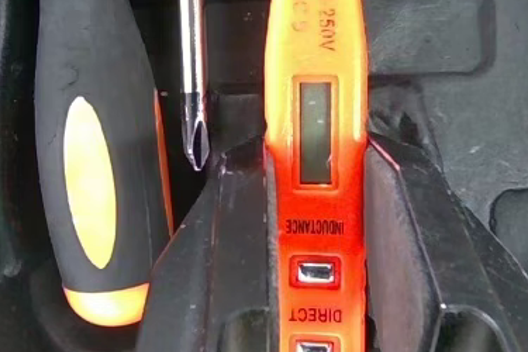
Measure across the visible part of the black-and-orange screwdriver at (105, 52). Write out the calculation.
True size ≈ 1.9 cm
Edges: (37, 60), (144, 49)
Size in the image = √((144 - 37)² + (60 - 49)²) = 108 px
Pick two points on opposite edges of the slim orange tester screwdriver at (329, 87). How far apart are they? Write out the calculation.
True size ≈ 1.6 cm
Edges: (265, 87), (366, 87)
Size in the image = 366 - 265 = 101 px
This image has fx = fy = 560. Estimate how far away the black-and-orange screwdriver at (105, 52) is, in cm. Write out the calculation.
Depth = focal length × true size / size in the image = 560 × 1.9 / 108 = 9.9 cm
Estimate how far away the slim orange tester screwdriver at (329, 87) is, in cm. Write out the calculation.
Depth = focal length × true size / size in the image = 560 × 1.6 / 101 = 8.9 cm
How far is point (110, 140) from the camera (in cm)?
9.9
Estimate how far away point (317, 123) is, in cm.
8.9
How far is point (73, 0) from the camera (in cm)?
9.8
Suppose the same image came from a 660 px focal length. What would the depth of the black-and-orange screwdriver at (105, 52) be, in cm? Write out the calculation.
Depth = focal length × true size / size in the image = 660 × 1.9 / 108 = 11.6 cm
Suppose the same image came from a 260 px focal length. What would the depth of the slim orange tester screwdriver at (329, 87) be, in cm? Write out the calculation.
Depth = focal length × true size / size in the image = 260 × 1.6 / 101 = 4.1 cm
